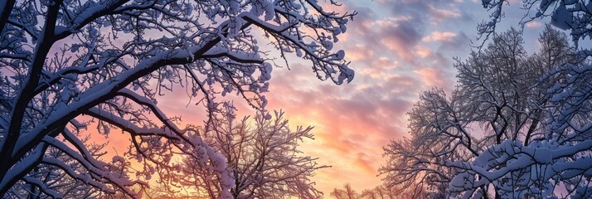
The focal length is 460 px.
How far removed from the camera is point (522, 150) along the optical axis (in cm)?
466

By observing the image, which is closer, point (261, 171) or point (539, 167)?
point (539, 167)

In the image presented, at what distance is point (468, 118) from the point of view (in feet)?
44.3

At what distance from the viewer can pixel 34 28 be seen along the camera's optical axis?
708 cm

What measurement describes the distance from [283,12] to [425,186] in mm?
11199

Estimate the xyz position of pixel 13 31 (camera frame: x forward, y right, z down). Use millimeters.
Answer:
(7176, -4394, -1052)

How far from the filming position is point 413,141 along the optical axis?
50.3ft

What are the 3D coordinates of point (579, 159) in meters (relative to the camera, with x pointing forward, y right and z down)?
(4.78, 2.94, 0.62)

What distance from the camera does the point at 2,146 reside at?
5.56 metres

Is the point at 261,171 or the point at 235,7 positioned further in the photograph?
the point at 261,171

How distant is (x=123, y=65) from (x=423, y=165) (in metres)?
8.70

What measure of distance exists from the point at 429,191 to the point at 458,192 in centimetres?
1394

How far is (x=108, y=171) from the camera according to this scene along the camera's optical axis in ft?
24.8

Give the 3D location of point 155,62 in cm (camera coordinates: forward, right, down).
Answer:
(577, -176, -46)

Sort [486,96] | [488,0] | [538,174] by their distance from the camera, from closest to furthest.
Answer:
[538,174] < [488,0] < [486,96]

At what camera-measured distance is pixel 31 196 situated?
10531mm

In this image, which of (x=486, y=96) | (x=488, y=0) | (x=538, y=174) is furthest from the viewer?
(x=486, y=96)

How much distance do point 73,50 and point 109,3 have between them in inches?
91.5

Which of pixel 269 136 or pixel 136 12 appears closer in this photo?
pixel 136 12

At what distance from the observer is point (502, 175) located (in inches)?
191

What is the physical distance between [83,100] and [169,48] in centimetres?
126

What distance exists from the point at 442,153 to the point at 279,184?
5497 mm

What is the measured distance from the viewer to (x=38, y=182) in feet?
24.9
